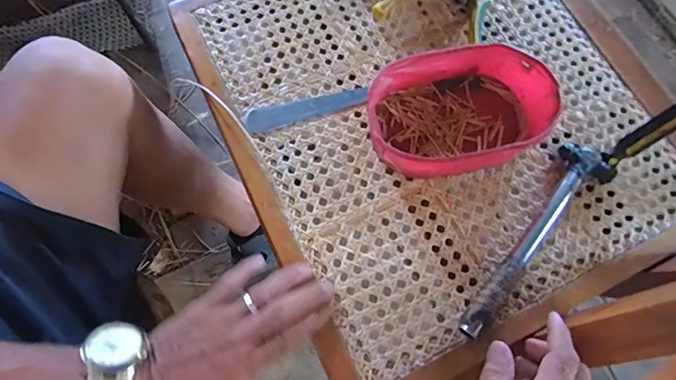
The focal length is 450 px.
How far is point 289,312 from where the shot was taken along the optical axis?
39.0cm

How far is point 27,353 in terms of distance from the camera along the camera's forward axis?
1.045 feet

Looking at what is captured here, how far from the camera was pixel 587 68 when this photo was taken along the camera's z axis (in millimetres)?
528

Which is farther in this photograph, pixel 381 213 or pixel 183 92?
pixel 183 92

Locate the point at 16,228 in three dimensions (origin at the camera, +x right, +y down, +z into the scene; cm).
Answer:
(-27.9, 3.3, 39.3)

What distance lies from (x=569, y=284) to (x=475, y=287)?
9.3 cm

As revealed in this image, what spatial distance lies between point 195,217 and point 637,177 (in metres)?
0.762

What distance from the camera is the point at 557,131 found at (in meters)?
0.499

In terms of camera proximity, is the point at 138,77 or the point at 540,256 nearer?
the point at 540,256

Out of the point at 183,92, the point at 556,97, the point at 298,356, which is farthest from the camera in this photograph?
the point at 183,92

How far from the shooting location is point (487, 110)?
1.623 feet

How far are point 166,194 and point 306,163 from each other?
0.891ft

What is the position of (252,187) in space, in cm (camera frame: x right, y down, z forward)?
(-8.7, -0.3, 45.5)

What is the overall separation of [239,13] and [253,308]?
0.344 metres

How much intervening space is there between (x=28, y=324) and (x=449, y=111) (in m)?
0.437

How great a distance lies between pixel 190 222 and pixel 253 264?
552 mm

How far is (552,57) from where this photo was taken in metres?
0.531

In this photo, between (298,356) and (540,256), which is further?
(298,356)

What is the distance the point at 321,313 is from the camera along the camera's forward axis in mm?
407

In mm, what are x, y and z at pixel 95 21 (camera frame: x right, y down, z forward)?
(-493, -343, 919)

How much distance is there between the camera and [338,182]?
1.526 feet

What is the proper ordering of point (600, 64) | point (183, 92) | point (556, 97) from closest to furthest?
point (556, 97)
point (600, 64)
point (183, 92)

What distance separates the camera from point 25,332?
36.8cm
